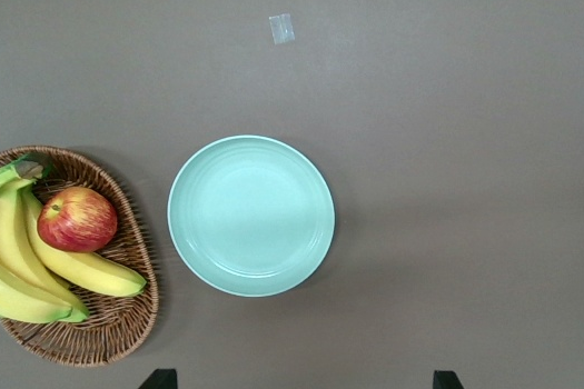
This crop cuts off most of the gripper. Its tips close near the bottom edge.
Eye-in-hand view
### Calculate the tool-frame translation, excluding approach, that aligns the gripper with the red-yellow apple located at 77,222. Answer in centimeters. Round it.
The in-plane displacement from the gripper axis to the red-yellow apple located at 77,222 amounts to 27 centimetres to the left and 3 centimetres up.

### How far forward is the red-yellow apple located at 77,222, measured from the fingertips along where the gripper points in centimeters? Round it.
Depth-wise, along the approach, the red-yellow apple located at 77,222 lies in front of the fingers by 30 centimetres.

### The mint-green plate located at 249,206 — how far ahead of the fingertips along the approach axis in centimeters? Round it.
Looking down the gripper's axis, the fingertips are behind the mint-green plate located at 249,206 by 37 centimetres.

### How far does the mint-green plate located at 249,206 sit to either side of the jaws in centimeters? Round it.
The lateral offset of the mint-green plate located at 249,206 from the gripper fingertips is 9 centimetres to the left.

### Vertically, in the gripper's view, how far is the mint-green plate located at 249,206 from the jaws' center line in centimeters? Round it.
In the wrist view, the vertical jog that puts the tool tip in line with the mint-green plate located at 249,206 is 4 centimetres up.

